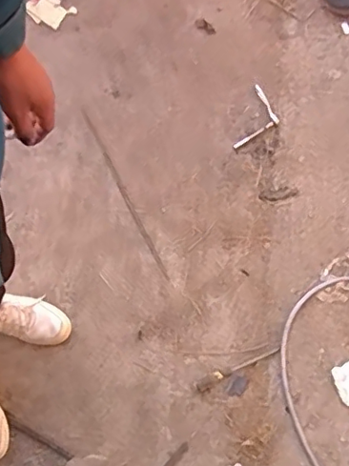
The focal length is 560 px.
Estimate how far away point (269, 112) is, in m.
1.653
